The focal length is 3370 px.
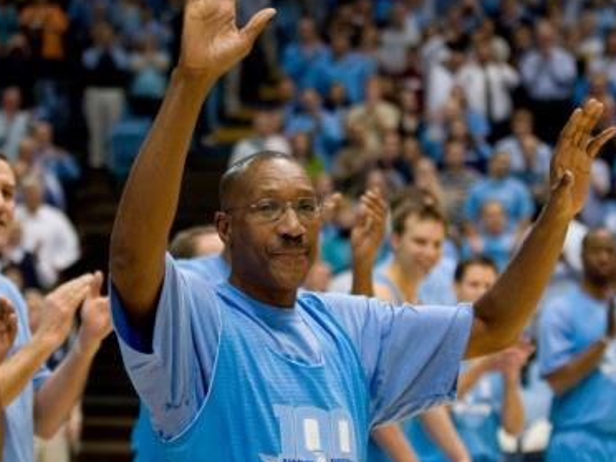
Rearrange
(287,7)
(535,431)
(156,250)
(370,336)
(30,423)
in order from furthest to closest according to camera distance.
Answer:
(287,7), (535,431), (30,423), (370,336), (156,250)

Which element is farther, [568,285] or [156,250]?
[568,285]

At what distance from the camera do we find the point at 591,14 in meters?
36.7

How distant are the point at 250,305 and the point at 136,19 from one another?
1161 inches

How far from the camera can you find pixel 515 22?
36.9 m

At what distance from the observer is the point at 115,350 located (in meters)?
31.5

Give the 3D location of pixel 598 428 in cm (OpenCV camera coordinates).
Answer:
(156, 106, 1812)

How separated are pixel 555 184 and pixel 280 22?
31.5m

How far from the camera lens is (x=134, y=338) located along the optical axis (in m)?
7.49

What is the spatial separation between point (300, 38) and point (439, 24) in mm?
1566

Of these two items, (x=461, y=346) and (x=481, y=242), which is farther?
(x=481, y=242)

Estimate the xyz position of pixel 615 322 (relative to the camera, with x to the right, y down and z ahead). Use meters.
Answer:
(1.68, 0.50, 18.41)

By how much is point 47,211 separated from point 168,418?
22.8 metres

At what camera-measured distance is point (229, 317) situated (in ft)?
26.4

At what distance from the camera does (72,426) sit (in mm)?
26042

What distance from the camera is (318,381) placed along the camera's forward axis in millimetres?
8052

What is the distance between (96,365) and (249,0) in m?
8.40

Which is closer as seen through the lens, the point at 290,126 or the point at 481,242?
the point at 481,242

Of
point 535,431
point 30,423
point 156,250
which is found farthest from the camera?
point 535,431

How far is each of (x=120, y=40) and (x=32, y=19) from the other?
1.00 meters

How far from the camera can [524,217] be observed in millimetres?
29246

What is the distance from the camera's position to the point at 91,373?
103 ft

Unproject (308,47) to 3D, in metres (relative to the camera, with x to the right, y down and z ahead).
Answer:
(0.01, -2.00, 36.71)
